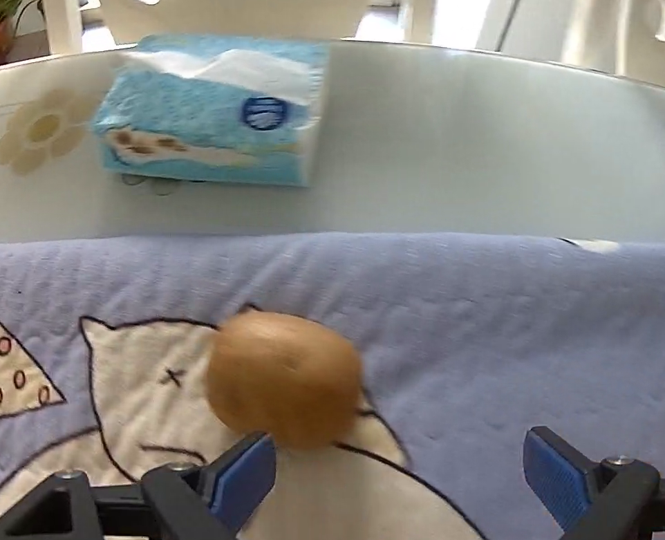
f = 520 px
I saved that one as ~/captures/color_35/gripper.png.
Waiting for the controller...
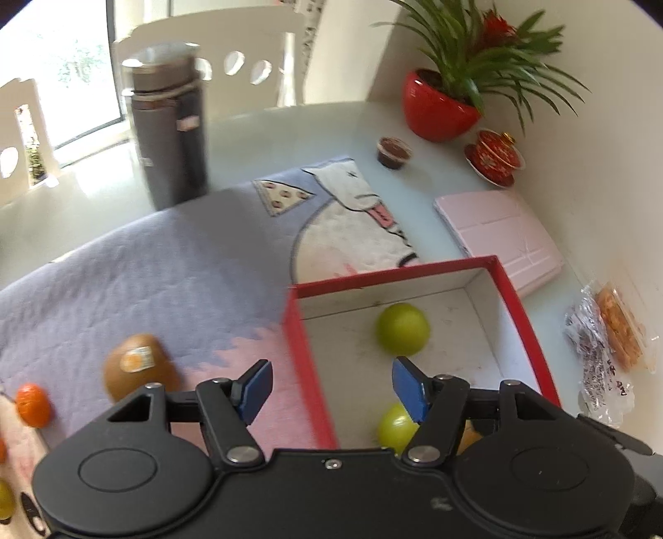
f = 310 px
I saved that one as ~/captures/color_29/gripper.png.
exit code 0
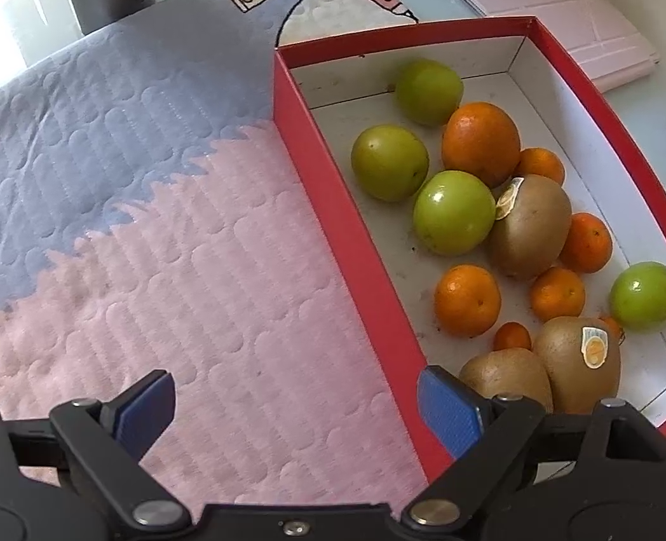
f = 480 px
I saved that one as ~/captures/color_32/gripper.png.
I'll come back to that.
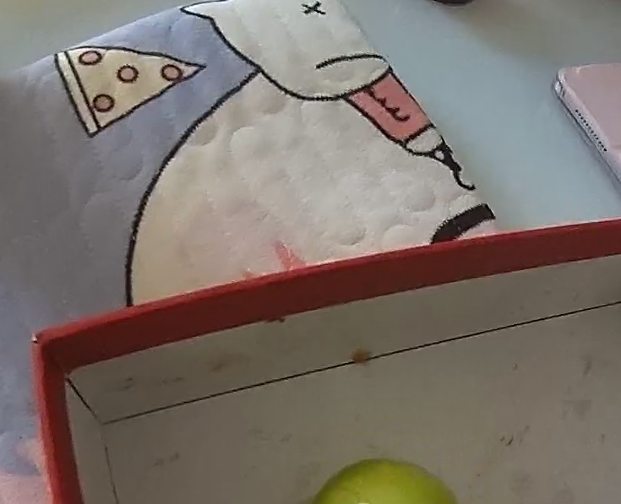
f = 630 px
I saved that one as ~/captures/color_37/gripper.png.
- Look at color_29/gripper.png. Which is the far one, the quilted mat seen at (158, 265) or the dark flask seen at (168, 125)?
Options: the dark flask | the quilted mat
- the quilted mat
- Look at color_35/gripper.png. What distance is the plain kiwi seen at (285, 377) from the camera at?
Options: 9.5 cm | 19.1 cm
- 19.1 cm
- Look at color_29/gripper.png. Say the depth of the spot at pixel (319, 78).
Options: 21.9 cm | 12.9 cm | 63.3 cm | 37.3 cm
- 63.3 cm
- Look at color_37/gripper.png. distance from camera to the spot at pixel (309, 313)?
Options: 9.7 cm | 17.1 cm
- 17.1 cm
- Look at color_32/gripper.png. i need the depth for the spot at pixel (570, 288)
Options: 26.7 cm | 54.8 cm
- 26.7 cm
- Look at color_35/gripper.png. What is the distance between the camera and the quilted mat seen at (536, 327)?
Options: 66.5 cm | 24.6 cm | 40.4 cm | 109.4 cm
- 24.6 cm
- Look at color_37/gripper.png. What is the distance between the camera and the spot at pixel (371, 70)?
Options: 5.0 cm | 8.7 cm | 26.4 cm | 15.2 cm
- 26.4 cm
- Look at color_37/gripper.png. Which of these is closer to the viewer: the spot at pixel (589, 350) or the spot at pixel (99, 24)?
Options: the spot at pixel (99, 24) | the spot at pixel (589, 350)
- the spot at pixel (589, 350)
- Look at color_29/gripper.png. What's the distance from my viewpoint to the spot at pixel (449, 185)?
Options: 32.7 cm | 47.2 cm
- 47.2 cm
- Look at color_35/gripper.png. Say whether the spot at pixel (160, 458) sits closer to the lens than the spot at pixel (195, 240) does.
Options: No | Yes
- Yes
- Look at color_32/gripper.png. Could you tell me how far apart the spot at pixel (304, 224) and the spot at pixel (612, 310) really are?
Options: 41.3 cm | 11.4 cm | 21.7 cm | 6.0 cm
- 21.7 cm
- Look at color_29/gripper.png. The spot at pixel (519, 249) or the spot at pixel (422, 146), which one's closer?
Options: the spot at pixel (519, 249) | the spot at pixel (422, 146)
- the spot at pixel (519, 249)
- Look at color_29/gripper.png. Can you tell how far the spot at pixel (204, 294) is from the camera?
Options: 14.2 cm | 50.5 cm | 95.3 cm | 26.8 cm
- 26.8 cm
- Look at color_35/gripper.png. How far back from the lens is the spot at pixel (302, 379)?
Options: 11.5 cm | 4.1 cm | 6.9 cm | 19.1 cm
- 19.1 cm
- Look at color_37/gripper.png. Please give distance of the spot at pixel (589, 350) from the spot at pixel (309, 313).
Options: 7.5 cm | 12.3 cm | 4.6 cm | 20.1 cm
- 12.3 cm
